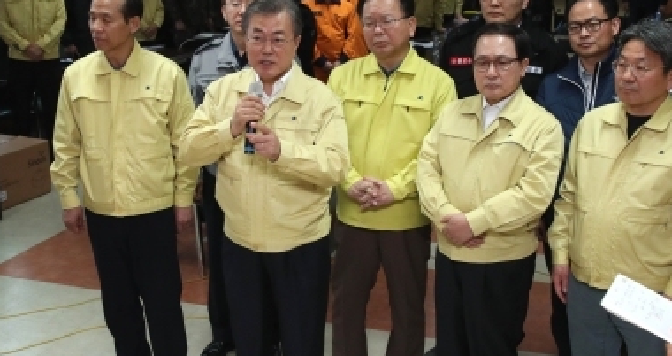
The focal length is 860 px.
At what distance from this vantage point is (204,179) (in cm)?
364

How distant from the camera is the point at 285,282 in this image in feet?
8.90

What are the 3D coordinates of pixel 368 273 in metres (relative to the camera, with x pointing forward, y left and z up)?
(3.16, -0.12, -0.35)

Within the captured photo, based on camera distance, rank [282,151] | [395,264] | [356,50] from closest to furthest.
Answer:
[282,151] < [395,264] < [356,50]

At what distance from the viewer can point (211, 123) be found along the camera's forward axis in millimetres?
2731

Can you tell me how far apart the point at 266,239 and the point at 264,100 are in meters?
0.43

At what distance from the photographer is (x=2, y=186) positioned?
5.67 meters

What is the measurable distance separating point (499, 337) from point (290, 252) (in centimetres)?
73

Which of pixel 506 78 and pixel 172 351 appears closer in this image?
pixel 506 78

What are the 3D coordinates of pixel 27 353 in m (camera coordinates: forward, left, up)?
(3.75, 1.37, -0.78)

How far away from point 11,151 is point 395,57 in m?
3.64

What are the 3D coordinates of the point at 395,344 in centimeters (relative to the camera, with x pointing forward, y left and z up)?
(321, -22, -62)

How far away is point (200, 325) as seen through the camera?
4.08m

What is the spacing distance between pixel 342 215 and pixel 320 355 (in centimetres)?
55

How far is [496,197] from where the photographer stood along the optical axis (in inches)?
105

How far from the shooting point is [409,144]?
118 inches

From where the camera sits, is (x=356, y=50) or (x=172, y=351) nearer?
(x=172, y=351)

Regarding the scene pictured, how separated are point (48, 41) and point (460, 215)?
15.7 feet

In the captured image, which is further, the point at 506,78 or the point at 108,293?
the point at 108,293

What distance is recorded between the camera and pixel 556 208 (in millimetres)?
2805

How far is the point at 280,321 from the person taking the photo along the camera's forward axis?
2.79 metres

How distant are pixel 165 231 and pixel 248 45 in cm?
88

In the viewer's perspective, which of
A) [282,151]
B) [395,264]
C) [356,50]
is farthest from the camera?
[356,50]
